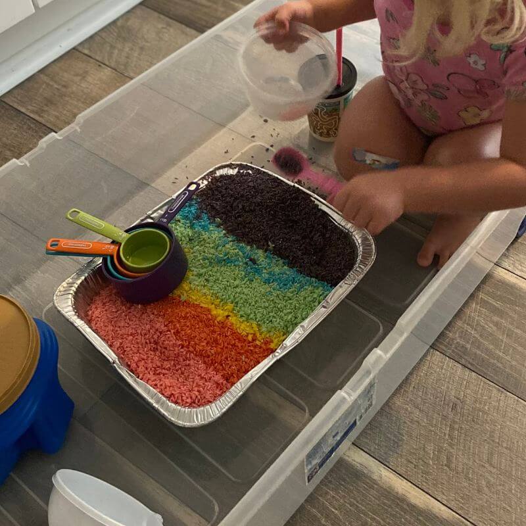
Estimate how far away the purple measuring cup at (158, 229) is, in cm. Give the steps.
Edge pixels: (101, 260), (198, 188)
Physical size: about 15.0 cm
Size in pixels = sqrt((198 - 101)^2 + (260 - 188)^2) = 121 px
Focal length: about 610 px
Distance = focal length * physical size / size in pixels = 610 * 15.0 / 121 = 75.6 cm
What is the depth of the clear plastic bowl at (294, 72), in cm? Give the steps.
Edge pixels: (238, 67), (337, 67)
Physical size: about 14.1 cm
Size in pixels = 337 - 238 = 99 px
Distance = focal length * physical size / size in pixels = 610 * 14.1 / 99 = 86.9 cm
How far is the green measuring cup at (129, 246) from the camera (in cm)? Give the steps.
Edge pixels: (66, 217), (170, 243)
Physical size: about 13.5 cm
Size in pixels = sqrt((170 - 66)^2 + (243 - 217)^2) = 107 px
Distance = focal length * physical size / size in pixels = 610 * 13.5 / 107 = 77.0 cm
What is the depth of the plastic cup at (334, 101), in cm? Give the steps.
Edge pixels: (348, 59), (316, 139)
Physical size: about 13.0 cm
Size in pixels = sqrt((348 - 316)^2 + (139 - 59)^2) = 86 px
Distance = focal length * physical size / size in pixels = 610 * 13.0 / 86 = 92.2 cm
